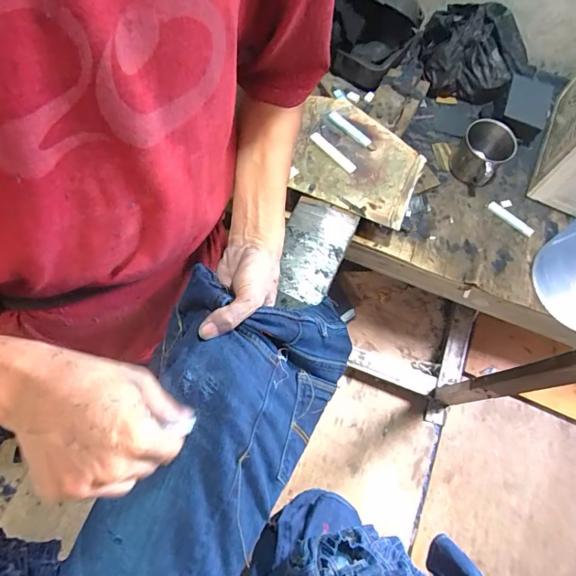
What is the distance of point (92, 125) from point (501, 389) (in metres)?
1.088

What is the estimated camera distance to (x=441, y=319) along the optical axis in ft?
4.762

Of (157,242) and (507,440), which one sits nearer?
(157,242)

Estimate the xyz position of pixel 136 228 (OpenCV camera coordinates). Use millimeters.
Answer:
(-119, -47, 313)

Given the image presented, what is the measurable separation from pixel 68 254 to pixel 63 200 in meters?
0.051

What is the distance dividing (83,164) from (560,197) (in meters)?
0.711

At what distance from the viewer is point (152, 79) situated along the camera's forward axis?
0.766 ft

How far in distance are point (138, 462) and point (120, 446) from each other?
0.027 m

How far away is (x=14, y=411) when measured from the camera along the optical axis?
0.271 meters

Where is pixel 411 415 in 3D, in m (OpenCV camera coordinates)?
(0.419, 0.433, 1.363)

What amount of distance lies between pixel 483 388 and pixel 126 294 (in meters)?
0.983

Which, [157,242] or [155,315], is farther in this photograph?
[155,315]

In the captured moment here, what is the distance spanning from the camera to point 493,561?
122.8 centimetres

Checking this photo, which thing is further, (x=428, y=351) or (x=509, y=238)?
(x=428, y=351)

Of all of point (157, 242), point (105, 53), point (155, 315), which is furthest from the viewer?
point (155, 315)

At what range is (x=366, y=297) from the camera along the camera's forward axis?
1.490m

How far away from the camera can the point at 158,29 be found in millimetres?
215

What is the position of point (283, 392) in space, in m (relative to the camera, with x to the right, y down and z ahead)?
(-0.005, 0.112, 0.428)

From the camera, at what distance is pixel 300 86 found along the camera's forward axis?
0.415m

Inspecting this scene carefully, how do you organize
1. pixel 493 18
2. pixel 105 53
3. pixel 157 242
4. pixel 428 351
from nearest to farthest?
pixel 105 53, pixel 157 242, pixel 493 18, pixel 428 351

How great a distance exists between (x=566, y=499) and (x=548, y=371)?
803mm

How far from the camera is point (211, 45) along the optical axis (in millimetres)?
250

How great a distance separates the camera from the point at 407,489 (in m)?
1.287
